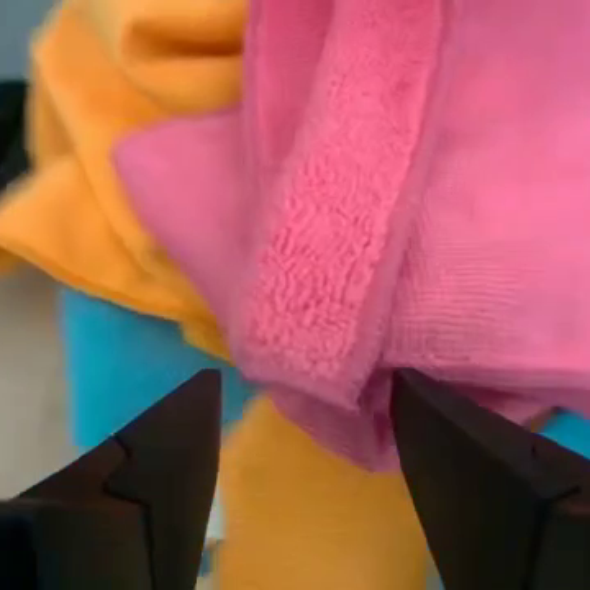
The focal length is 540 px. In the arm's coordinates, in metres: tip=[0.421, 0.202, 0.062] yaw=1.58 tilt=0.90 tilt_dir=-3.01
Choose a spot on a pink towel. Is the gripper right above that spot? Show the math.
Pink towel: at (379, 272)
Spot straight below the gripper: (315, 393)
Offset right in the image ≈ 0.015 m
Offset up in the image ≈ 0.025 m
Image right, in the arm's axes = (cos(yaw), sin(yaw)) = (cos(1.58), sin(1.58)) = (-0.009, 1.000)
Image up, in the arm's axes = (-sin(yaw), cos(yaw)) = (-1.000, -0.009)
Move = offset right × image right + offset up × image up = 0.015 × (-0.009, 1.000) + 0.025 × (-1.000, -0.009) = (-0.025, 0.015) m
New position = tip + move = (0.421, 0.202) + (-0.025, 0.015) = (0.396, 0.217) m
Distance to move = √((-0.025)² + 0.015²) = 0.029 m
Lined up (within 0.02 m)? 0.029 ≥ 0.02, so no
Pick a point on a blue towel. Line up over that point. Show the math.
Blue towel: at (131, 359)
Spot straight below the gripper: (315, 393)
Offset right in the image ≈ -0.063 m
Offset up in the image ≈ 0.034 m
Image right, in the arm's axes = (cos(yaw), sin(yaw)) = (cos(1.58), sin(1.58)) = (-0.009, 1.000)
Image up, in the arm's axes = (-sin(yaw), cos(yaw)) = (-1.000, -0.009)
Move = offset right × image right + offset up × image up = -0.063 × (-0.009, 1.000) + 0.034 × (-1.000, -0.009) = (-0.033, -0.063) m
New position = tip + move = (0.421, 0.202) + (-0.033, -0.063) = (0.388, 0.139) m
Distance to move = √((-0.033)² + (-0.063)²) = 0.071 m
Lined up before the move (within 0.02 m)? 0.071 ≥ 0.02, so no
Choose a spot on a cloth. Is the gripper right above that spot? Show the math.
Cloth: at (135, 58)
Spot straight below the gripper: (315, 393)
Offset right in the image ≈ -0.063 m
Offset up in the image ≈ 0.144 m
Image right, in the arm's axes = (cos(yaw), sin(yaw)) = (cos(1.58), sin(1.58)) = (-0.009, 1.000)
Image up, in the arm's axes = (-sin(yaw), cos(yaw)) = (-1.000, -0.009)
Move = offset right × image right + offset up × image up = -0.063 × (-0.009, 1.000) + 0.144 × (-1.000, -0.009) = (-0.143, -0.064) m
New position = tip + move = (0.421, 0.202) + (-0.143, -0.064) = (0.278, 0.138) m
Distance to move = √((-0.143)² + (-0.064)²) = 0.157 m
Lined up (within 0.02 m)? 0.157 ≥ 0.02, so no
